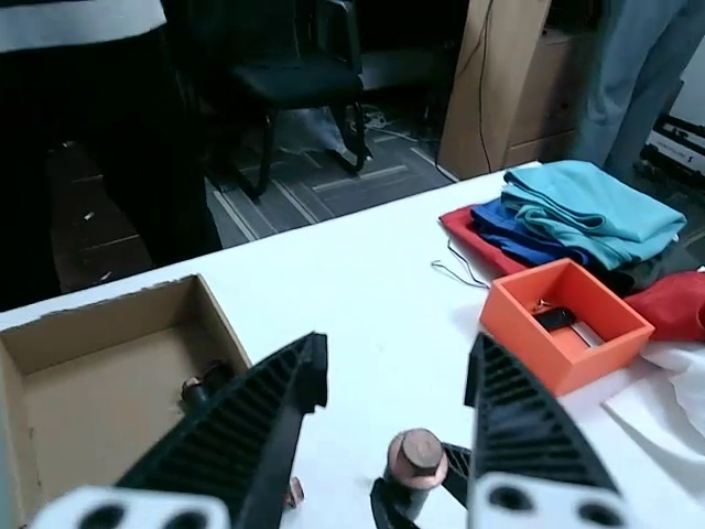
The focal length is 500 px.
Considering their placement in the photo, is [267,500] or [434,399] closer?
[267,500]

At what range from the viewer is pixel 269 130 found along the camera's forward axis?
177.7cm

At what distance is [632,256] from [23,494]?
53.8 centimetres

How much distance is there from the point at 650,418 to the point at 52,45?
792 mm

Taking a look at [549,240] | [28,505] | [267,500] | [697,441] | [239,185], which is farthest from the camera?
[239,185]

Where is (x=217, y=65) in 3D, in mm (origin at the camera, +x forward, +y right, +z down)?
(1799, -490, -716)

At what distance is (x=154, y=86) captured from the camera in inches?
30.67

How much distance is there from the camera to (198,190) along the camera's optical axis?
0.961m

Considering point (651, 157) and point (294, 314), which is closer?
point (294, 314)

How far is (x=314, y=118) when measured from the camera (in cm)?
227.0

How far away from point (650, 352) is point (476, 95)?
65.75 inches

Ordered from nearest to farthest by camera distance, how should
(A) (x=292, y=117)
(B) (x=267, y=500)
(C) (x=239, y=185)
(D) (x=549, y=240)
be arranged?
(B) (x=267, y=500) → (D) (x=549, y=240) → (C) (x=239, y=185) → (A) (x=292, y=117)

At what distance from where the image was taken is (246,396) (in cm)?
10.1

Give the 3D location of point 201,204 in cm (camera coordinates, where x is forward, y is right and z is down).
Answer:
(97.7, -29.9, -11.7)

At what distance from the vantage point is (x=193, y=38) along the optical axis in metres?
1.724

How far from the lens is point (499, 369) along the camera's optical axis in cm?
11.1

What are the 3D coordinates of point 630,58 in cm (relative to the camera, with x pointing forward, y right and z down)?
(146.4, 81.4, -60.3)

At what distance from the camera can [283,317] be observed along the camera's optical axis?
46.9 centimetres

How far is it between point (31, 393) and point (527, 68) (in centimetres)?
176.4

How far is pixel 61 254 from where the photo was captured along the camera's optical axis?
47.64 inches

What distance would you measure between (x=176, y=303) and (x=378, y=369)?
0.184 meters

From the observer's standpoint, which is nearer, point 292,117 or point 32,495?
point 32,495

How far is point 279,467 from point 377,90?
269.5cm
